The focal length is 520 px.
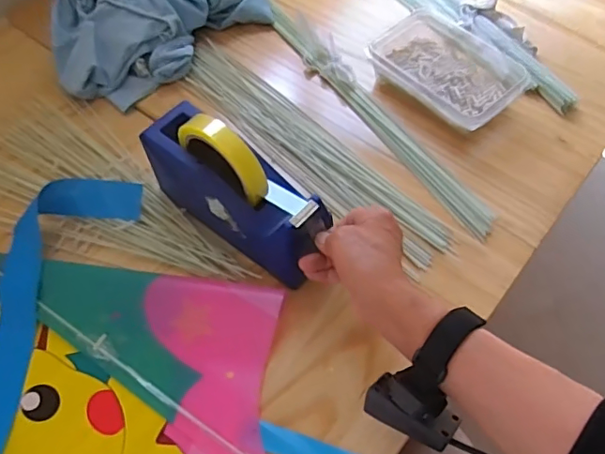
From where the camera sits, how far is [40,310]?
1.760 ft

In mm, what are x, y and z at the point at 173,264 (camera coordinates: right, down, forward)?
(-134, 41, 562)

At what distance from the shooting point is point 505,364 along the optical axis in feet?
1.09

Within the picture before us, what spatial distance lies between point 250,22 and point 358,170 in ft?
0.96

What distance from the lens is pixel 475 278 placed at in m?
0.53

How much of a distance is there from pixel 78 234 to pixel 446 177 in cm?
41.0

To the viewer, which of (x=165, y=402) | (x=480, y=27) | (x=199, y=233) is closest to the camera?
(x=165, y=402)

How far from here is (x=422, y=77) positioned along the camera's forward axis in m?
0.65

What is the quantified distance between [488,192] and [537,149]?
9.1 cm

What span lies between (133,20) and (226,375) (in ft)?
1.52

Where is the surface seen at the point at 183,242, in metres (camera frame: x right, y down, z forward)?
(-0.124, 0.018, 0.564)

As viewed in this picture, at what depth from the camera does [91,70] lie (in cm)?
68.3

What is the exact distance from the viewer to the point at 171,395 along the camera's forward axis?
19.15 inches

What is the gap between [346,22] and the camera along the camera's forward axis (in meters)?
0.77

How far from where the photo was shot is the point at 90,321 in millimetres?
523

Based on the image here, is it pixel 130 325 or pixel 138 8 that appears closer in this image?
pixel 130 325

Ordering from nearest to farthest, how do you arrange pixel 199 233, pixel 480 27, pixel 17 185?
pixel 199 233 < pixel 17 185 < pixel 480 27

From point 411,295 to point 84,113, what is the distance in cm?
49.9

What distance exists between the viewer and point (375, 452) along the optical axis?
44.6 centimetres

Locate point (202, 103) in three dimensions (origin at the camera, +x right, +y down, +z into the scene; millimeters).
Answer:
(-123, -151, 685)

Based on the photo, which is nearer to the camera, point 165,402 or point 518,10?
point 165,402

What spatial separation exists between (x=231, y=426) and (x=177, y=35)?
1.639 ft
